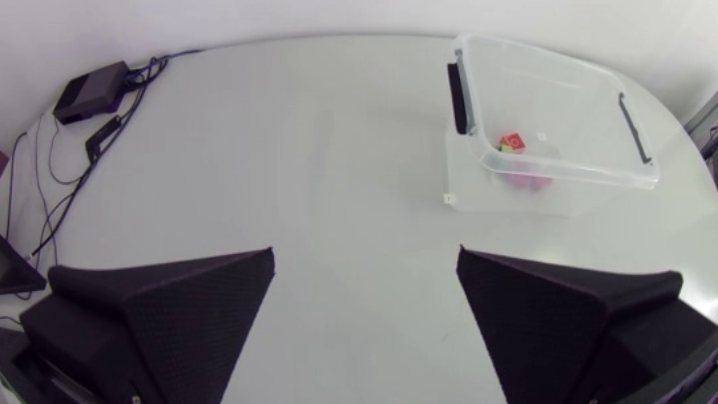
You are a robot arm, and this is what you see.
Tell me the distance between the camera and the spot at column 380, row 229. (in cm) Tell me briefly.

39.9cm.

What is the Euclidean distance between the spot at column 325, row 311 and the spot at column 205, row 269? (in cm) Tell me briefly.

I get 31.2cm.

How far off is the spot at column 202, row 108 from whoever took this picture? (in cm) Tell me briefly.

The camera is 48.3cm from the spot at column 202, row 108.

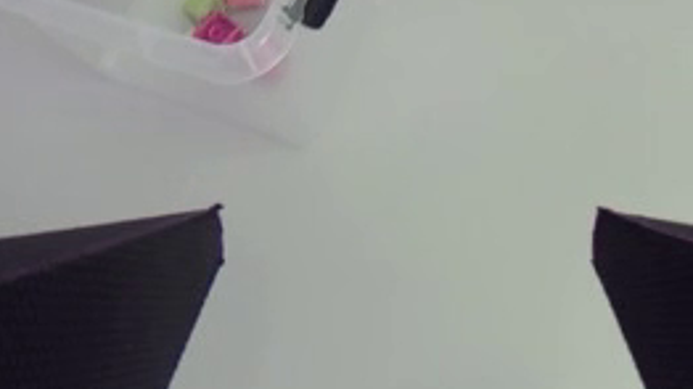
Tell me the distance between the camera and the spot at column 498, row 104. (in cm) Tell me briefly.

42.5cm.

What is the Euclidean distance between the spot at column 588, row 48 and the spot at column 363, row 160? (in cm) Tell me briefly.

I get 19.1cm.

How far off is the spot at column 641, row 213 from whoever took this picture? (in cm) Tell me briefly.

The camera is 37.8cm from the spot at column 641, row 213.

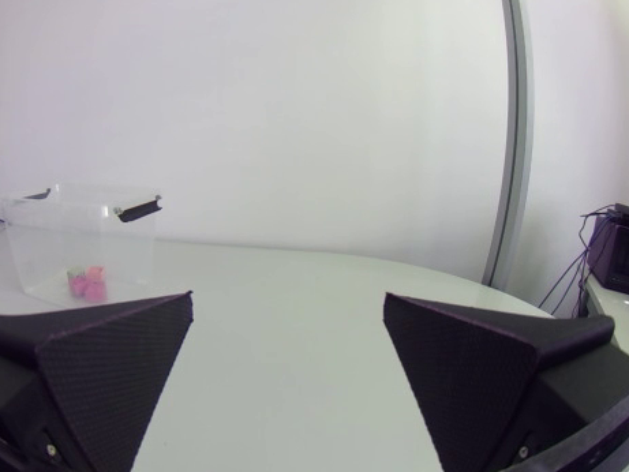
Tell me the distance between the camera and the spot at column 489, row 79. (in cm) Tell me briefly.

76.9cm.

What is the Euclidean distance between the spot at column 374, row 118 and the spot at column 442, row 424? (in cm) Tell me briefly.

I get 79.4cm.

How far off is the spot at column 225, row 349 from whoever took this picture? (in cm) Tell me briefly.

The camera is 37.2cm from the spot at column 225, row 349.

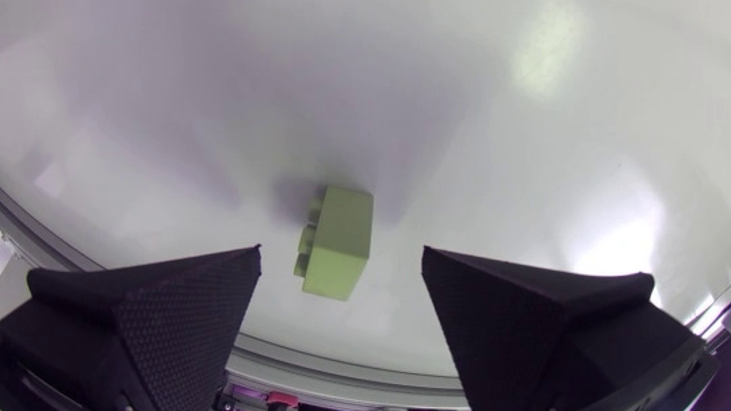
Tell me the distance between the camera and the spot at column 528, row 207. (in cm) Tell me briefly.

12.1cm.

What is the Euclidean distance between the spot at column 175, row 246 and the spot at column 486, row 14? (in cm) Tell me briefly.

I get 19.6cm.

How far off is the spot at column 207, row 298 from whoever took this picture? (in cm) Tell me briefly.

The camera is 7.1cm from the spot at column 207, row 298.

